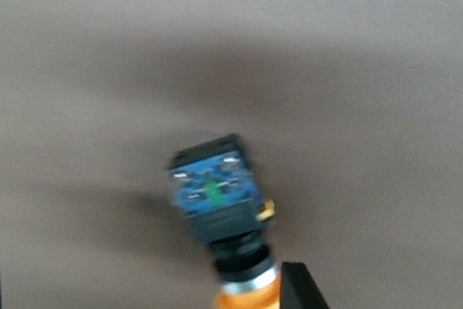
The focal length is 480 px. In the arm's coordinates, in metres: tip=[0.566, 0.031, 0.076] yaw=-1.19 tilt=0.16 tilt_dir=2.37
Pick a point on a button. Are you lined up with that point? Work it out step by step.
Button: pixel (220, 215)
Where the gripper would land: (175, 190)
Offset right in the image ≈ 0.024 m
Offset up in the image ≈ -0.002 m
Image right, in the arm's axes = (cos(yaw), sin(yaw)) = (cos(-1.19), sin(-1.19)) = (0.372, -0.928)
Image up, in the arm's axes = (-sin(yaw), cos(yaw)) = (0.928, 0.372)
Move = offset right * image right + offset up * image up = 0.024 * (0.372, -0.928) + (-0.002) * (0.928, 0.372) = (0.007, -0.023) m
Goal = tip + move = (0.566, 0.031) + (0.007, -0.023) = (0.573, 0.008) m
Distance to move = sqrt(0.007^2 + (-0.023)^2) = 0.024 m
Lined up (within 0.02 m)? 0.024 >= 0.02, so no
